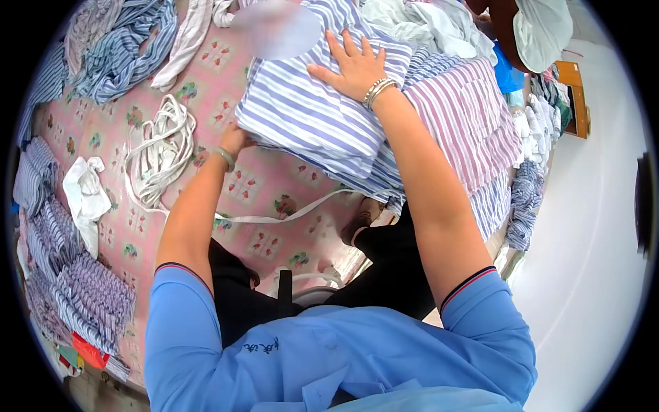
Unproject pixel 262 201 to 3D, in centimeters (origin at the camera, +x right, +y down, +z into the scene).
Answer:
(-21.0, -1.5, 61.3)

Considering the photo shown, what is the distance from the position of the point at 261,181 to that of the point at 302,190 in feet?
0.436

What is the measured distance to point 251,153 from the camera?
1.810 ft

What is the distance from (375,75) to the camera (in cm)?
28.1

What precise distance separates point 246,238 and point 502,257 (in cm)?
189.3

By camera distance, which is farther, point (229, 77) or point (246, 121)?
point (229, 77)

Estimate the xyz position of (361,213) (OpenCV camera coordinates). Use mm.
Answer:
(98, 23, 696)

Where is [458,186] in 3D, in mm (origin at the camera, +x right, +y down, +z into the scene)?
(164, -26, 238)

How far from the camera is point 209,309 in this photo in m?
0.199

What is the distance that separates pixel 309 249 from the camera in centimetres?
72.6

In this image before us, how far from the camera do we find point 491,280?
170mm

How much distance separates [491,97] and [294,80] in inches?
16.88

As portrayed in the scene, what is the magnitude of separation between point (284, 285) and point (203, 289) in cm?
28.8

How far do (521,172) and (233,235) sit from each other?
1779 mm

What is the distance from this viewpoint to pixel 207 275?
25.3 centimetres

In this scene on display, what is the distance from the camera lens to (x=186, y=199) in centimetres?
25.9

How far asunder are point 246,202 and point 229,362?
509 mm

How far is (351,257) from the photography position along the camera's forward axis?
83.1 centimetres

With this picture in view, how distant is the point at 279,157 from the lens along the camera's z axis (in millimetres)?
590
